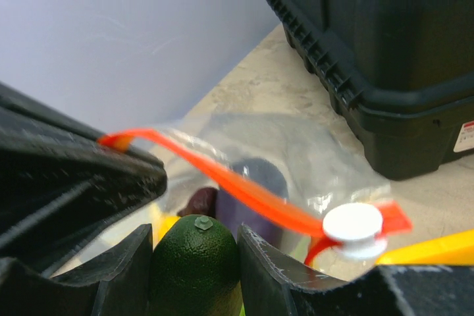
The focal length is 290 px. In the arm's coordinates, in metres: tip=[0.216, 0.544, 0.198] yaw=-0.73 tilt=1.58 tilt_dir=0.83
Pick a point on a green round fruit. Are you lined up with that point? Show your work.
Green round fruit: at (195, 263)
Spot straight below the gripper: (195, 231)
Offset right in the image ≈ 0.008 m
Offset up in the image ≈ -0.027 m
Image right, in the arm's axes = (cos(yaw), sin(yaw)) = (cos(-0.73), sin(-0.73)) = (0.745, -0.667)
Image up, in the arm's axes = (-sin(yaw), cos(yaw)) = (0.667, 0.745)
Move = offset right * image right + offset up * image up = 0.008 * (0.745, -0.667) + (-0.027) * (0.667, 0.745) = (-0.012, -0.025) m
Target = tip + move = (0.216, 0.544) + (-0.012, -0.025) = (0.204, 0.519) m
Distance to move = sqrt((-0.012)^2 + (-0.025)^2) = 0.028 m
Lined up (within 0.02 m)? 0.028 >= 0.02, so no
